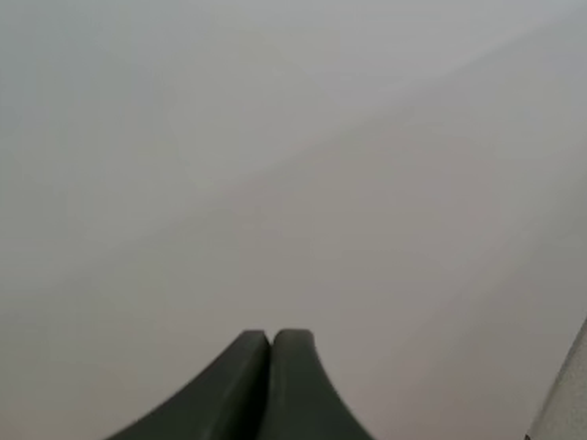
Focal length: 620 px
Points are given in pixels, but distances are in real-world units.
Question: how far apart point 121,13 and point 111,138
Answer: Approximately 0.088 metres.

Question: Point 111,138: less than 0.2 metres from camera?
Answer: No

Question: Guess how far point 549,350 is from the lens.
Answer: Its depth is about 0.613 metres.

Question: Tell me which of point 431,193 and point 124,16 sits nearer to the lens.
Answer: Point 124,16, by the look of it.

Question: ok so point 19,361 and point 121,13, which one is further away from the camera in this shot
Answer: Point 19,361 is the farther one.

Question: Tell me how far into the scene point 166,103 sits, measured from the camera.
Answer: Around 0.419 metres.

